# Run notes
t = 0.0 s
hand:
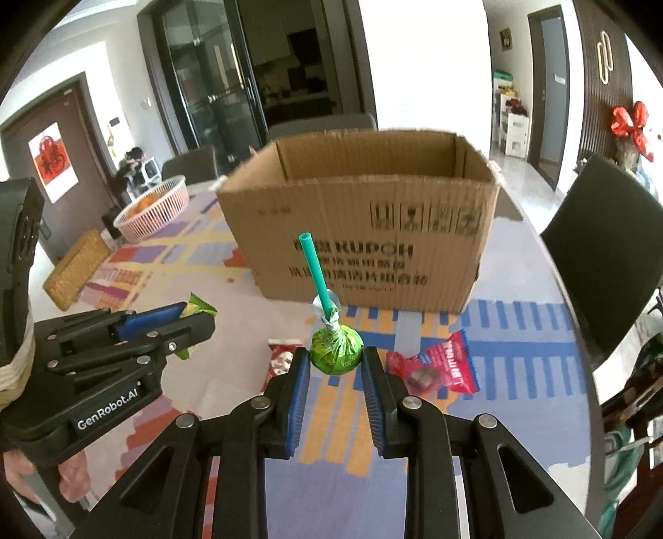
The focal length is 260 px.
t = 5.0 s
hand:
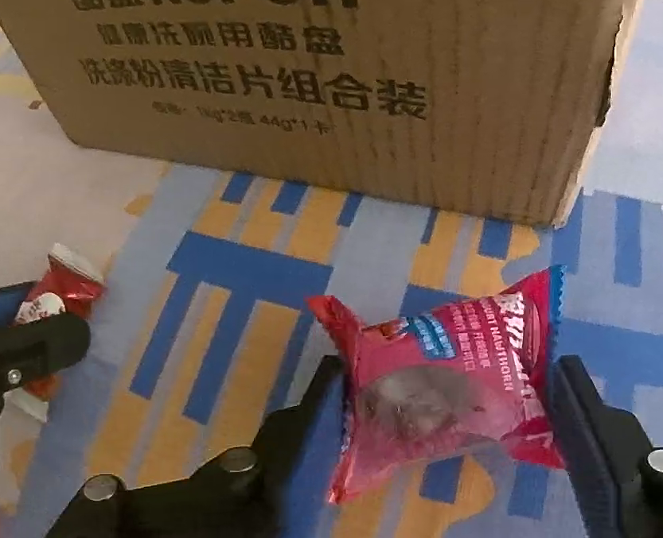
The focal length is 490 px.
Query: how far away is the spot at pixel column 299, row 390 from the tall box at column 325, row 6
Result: about 4.2 inches
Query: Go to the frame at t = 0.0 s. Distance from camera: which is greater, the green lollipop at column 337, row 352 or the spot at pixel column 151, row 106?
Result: the spot at pixel column 151, row 106
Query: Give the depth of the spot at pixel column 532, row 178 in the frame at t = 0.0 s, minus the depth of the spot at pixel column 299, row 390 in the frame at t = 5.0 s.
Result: 73.7 inches
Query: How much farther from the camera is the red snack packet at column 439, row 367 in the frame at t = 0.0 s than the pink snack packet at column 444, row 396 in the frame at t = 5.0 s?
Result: 3.0 inches
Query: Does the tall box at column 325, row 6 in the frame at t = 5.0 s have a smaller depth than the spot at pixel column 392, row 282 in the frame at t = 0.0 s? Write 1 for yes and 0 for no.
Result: 1
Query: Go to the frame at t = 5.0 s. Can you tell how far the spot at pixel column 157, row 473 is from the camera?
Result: about 5.5 inches
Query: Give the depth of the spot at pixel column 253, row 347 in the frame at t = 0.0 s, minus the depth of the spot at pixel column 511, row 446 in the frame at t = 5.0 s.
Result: 5.9 inches
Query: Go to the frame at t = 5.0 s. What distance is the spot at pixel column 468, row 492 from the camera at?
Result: about 4.8 inches
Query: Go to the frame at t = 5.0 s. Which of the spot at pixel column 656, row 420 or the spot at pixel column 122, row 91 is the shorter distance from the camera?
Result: the spot at pixel column 656, row 420
